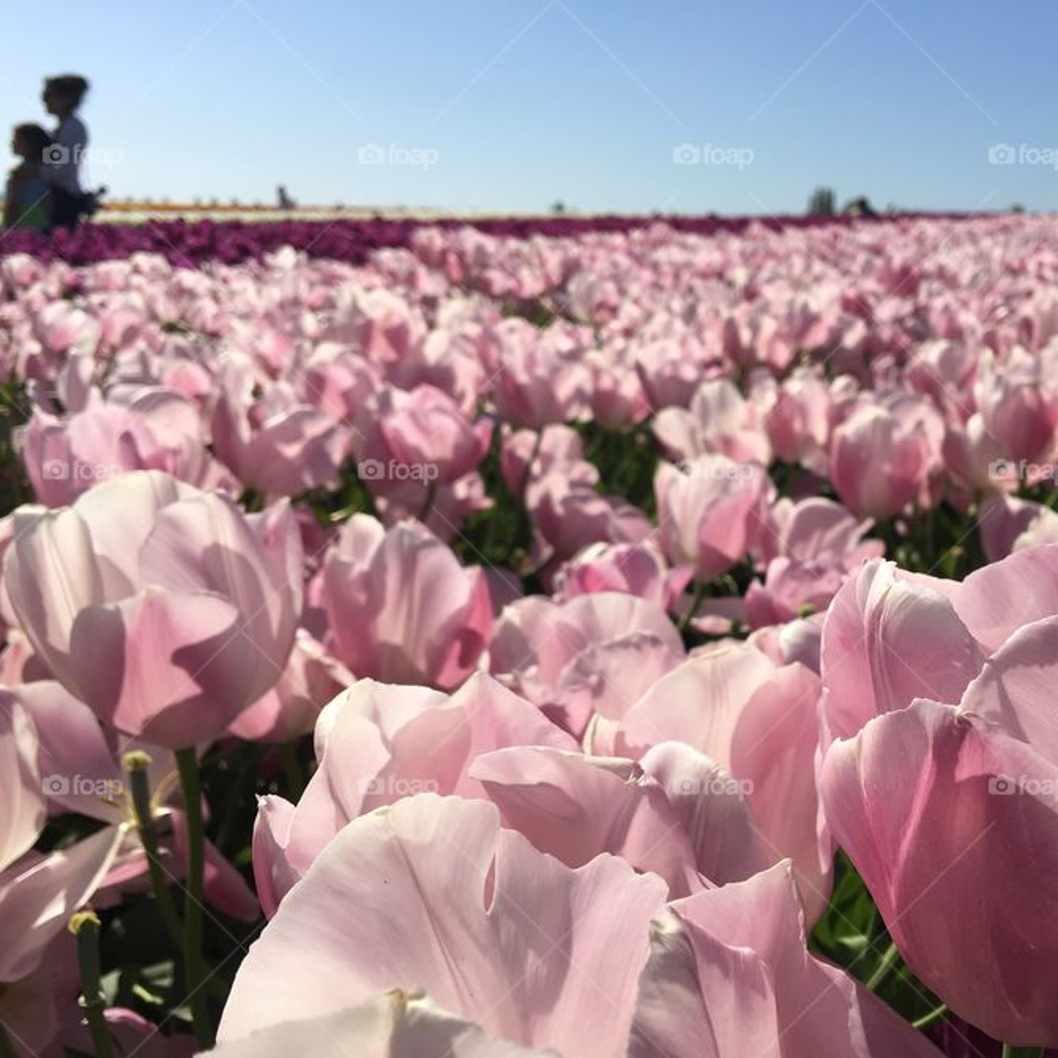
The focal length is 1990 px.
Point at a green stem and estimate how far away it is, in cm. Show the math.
Position in the image: (193, 901)
Endpoints: (189, 749), (202, 1049)
Span in the image = sqrt((202 - 189)**2 + (1049 - 749)**2) = 300 px
Actual span ~ 6.6 cm
Depth = focal length * actual span / span in the image = 1990 * 6.6 / 300 = 43.8 cm
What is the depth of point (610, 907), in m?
0.29
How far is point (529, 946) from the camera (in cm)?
29.0
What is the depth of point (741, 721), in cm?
35.7
